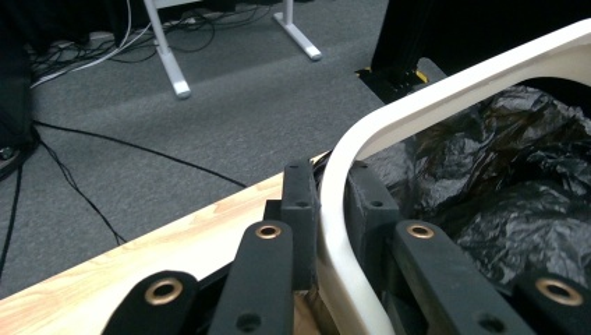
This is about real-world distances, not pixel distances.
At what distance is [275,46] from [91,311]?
1.644 m

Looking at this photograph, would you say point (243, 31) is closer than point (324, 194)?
No

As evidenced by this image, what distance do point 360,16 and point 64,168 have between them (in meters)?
1.885

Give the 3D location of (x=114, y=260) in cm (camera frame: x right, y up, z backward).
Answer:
(-24.6, -12.5, -40.8)

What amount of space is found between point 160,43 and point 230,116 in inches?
22.86

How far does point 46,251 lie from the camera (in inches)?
39.83

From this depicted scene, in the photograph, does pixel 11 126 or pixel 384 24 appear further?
pixel 384 24

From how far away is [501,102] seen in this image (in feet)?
0.629

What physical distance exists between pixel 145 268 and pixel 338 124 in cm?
114.7

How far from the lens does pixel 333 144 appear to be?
53.51 inches

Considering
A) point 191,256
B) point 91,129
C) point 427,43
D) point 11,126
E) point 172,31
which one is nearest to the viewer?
point 191,256

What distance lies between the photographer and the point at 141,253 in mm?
415

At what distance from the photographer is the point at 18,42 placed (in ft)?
4.760

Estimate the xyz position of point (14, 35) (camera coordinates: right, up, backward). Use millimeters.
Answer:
(-1338, 630, -1433)

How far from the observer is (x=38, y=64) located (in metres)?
1.535

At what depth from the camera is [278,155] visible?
1.301 metres

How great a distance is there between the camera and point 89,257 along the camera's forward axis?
101.1 centimetres
